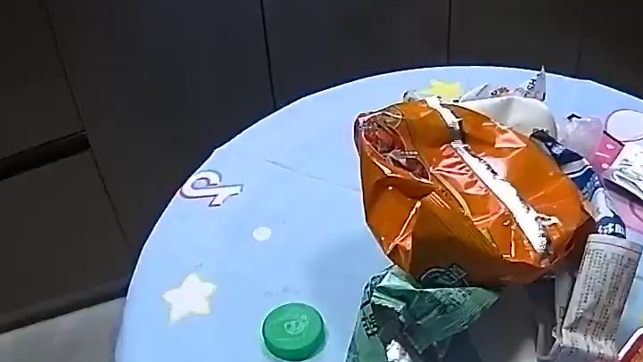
**Question:** With the photo rotated by one half turn, is the green bottle cap seen at x=293, y=328 to the right or left of the white tube?
**Answer:** right

**Question:** A puck slides from the orange snack bag seen at x=472, y=194 horizontally toward the left border of the image. Will it go over the image's central vertical line?
**Answer:** yes

**Question:** In a horizontally mirrored copy of this shot, the green bottle cap seen at x=293, y=328 sits on which side of the white tube, right or left?
**Answer:** right

**Question:** To turn away from the orange snack bag seen at x=472, y=194, should the wrist camera pan left or right?
**Answer:** left

